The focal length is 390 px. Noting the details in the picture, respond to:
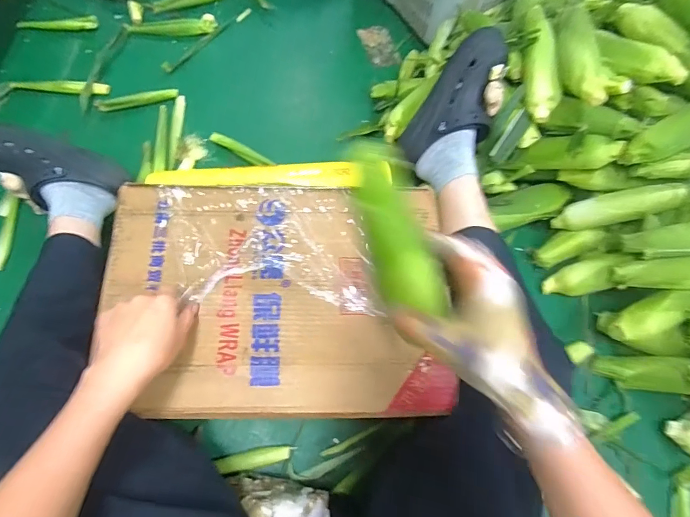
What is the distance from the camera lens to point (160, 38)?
0.862m

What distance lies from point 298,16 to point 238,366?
86.3 cm

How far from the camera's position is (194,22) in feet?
2.912

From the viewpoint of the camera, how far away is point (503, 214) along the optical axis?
0.754 meters

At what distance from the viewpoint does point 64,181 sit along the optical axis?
24.62 inches

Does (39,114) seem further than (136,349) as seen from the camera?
Yes

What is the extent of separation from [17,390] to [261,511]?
12.26 inches

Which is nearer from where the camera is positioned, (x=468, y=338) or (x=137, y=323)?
(x=468, y=338)

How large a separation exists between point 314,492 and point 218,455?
0.165 meters

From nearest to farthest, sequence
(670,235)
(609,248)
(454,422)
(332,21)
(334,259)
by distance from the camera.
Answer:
1. (454,422)
2. (334,259)
3. (670,235)
4. (609,248)
5. (332,21)

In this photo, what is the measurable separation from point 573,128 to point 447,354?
55.3 cm

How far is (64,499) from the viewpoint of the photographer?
0.293m

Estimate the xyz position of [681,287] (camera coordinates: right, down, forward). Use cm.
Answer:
(51.8, 4.5, 63.4)

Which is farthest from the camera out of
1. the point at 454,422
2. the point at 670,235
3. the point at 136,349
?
the point at 670,235

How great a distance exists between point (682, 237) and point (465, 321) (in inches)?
21.75

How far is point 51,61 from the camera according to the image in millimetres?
855

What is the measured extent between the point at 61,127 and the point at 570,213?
99.4cm

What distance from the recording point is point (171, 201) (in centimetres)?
51.3

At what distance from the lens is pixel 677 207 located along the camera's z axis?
64.8 centimetres

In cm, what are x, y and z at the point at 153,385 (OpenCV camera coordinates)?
(-22.1, 14.6, 43.4)

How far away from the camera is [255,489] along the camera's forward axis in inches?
20.90

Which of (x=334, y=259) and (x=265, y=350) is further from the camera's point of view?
(x=334, y=259)

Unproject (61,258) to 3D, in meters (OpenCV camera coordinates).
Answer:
(-0.404, 0.001, 0.532)
